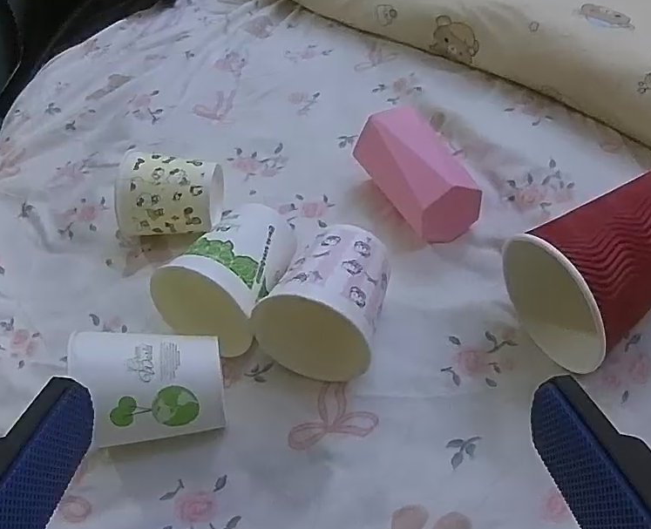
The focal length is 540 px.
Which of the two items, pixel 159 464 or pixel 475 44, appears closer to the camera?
pixel 159 464

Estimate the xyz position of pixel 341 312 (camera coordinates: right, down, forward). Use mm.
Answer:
(8, 24, 265)

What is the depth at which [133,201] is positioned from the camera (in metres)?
0.369

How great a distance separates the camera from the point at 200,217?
378 mm

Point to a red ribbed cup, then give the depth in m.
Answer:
(608, 264), 0.242 m

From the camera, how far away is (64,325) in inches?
14.18

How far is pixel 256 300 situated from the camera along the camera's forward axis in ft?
0.984

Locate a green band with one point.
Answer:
[224,274]

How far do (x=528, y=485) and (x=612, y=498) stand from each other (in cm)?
19.0

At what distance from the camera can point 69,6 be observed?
2.564 ft

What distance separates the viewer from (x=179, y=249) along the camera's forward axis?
1.298ft

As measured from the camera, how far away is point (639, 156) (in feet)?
1.220

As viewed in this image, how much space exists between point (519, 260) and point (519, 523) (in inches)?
5.63

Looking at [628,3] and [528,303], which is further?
[628,3]

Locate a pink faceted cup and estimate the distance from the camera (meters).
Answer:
(420, 174), 0.352 meters

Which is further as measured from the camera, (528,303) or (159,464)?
(528,303)

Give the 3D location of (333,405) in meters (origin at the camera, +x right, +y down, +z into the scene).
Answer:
(0.005, 0.080, 0.297)

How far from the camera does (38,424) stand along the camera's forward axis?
90mm

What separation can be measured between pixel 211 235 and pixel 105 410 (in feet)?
0.404

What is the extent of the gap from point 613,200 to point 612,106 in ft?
0.510
